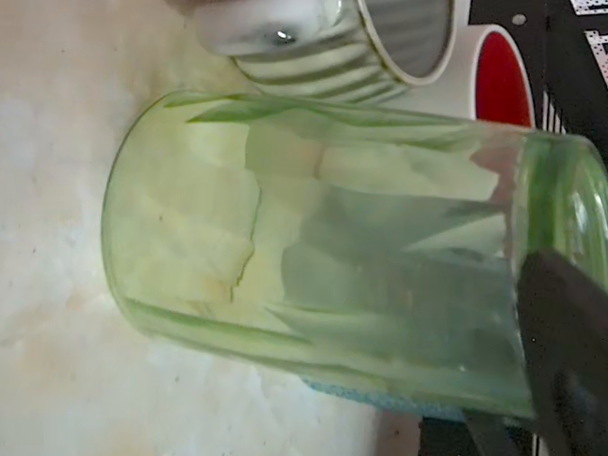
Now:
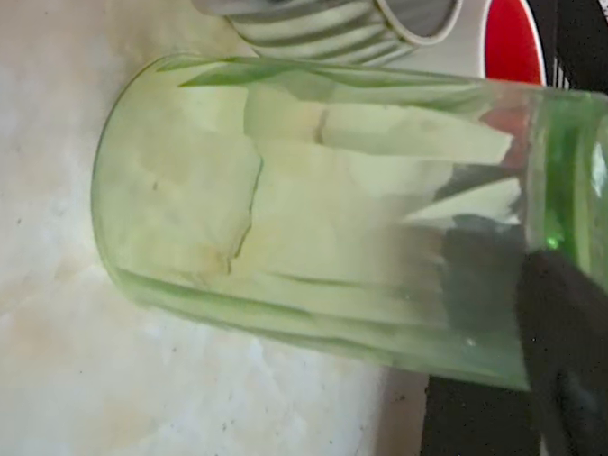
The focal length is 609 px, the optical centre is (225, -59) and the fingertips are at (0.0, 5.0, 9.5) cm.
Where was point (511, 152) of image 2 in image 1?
[497, 190]
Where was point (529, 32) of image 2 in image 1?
[518, 75]
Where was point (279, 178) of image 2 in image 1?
[279, 212]
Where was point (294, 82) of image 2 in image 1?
[295, 120]
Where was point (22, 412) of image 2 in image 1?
[33, 435]
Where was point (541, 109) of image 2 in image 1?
[525, 150]
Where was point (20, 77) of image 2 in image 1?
[37, 112]
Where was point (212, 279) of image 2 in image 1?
[215, 307]
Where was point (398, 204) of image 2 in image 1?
[392, 237]
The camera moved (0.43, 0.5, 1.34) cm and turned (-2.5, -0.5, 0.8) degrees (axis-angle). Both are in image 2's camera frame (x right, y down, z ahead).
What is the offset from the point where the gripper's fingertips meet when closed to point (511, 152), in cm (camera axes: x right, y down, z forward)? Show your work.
In image 1: (497, 190)
Lens distortion: small
Without the rotation = (497, 190) rotated by (2.5, 0.5, -0.8) degrees = (502, 157)
Shift in x = 502 - 511 = -9 px, too small to triangulate
Depth ≈ 12.9 cm
Right of the camera ≈ 6.1 cm
Down from the camera ≈ 4.2 cm
Offset = (right, down, depth) - fingertips = (6.1, 4.2, 12.9) - (0.0, 5.0, 9.5) = (6.1, -0.8, 3.4) cm
Between the fingers? no
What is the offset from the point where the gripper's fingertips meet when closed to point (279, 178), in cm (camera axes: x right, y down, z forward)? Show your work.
In image 1: (279, 212)
Lens distortion: small
Without the rotation = (279, 212) rotated by (2.5, 0.5, -0.8) degrees = (287, 180)
Shift in x = 287 - 279 = 8 px, too small to triangulate
Depth ≈ 15.5 cm
Right of the camera ≈ 1.4 cm
Down from the camera ≈ 5.7 cm
Offset = (right, down, depth) - fingertips = (1.4, 5.7, 15.5) - (0.0, 5.0, 9.5) = (1.4, 0.7, 6.0) cm
Between the fingers? no
